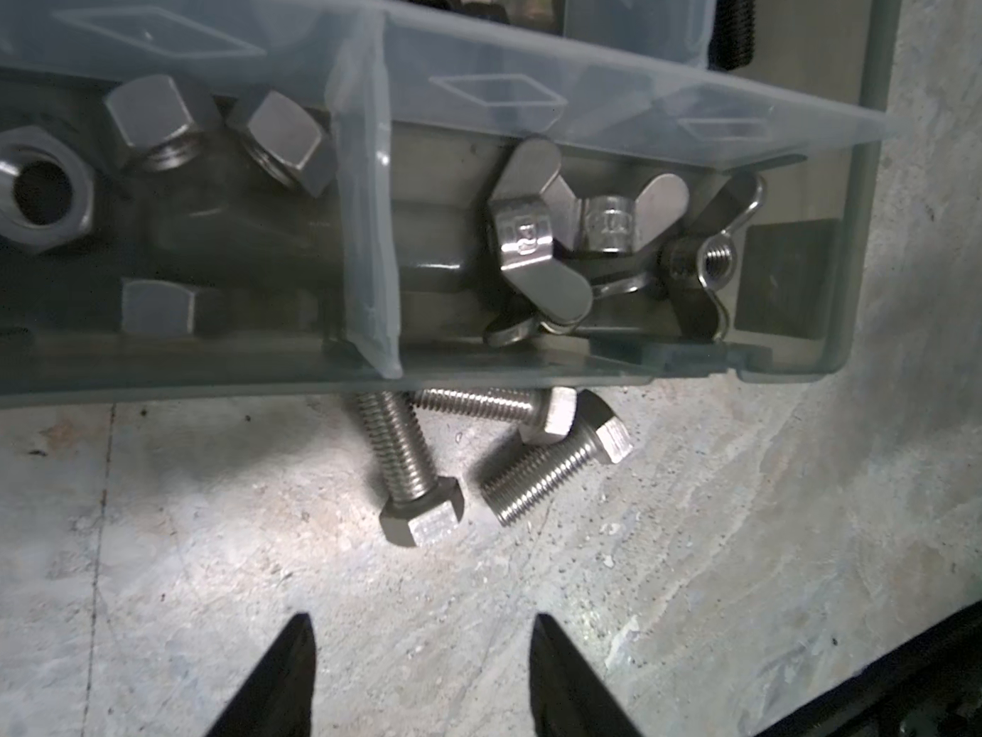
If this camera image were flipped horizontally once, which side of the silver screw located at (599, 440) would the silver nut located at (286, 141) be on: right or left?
right
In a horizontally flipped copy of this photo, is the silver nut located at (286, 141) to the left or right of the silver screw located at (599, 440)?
right
